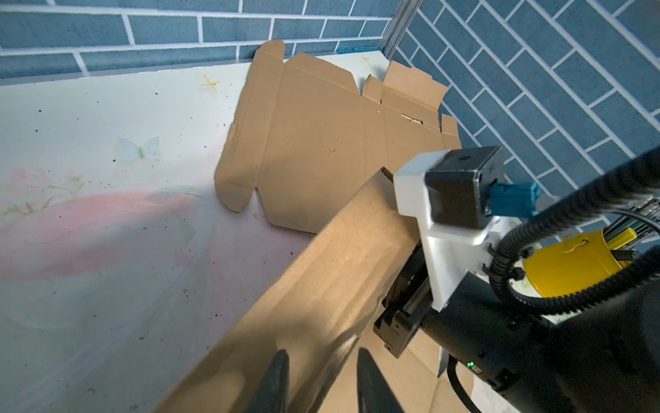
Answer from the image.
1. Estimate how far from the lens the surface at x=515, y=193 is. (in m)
Roughly 0.103 m from the viewpoint.
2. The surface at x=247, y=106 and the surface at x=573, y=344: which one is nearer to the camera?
The surface at x=573, y=344, by the look of it.
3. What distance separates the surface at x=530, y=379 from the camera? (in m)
Approximately 0.127 m.
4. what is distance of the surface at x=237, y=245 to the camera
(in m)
Somewhere near 0.268 m.
